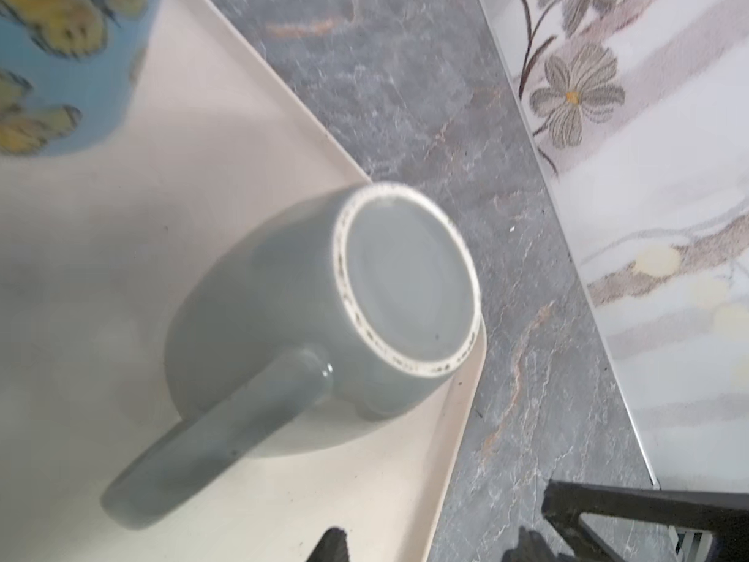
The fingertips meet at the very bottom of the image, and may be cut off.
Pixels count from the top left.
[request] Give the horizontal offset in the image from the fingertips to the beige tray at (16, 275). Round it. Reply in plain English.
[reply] Compared with the fingertips, the beige tray sits off to the side by 13 centimetres to the left.
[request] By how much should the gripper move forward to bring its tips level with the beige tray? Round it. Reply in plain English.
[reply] The gripper's remaining advance to be level with the beige tray is 6 centimetres.
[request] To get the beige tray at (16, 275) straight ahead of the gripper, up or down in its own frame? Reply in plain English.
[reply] In the tool frame, the vertical direction toward the beige tray at (16, 275) is up.
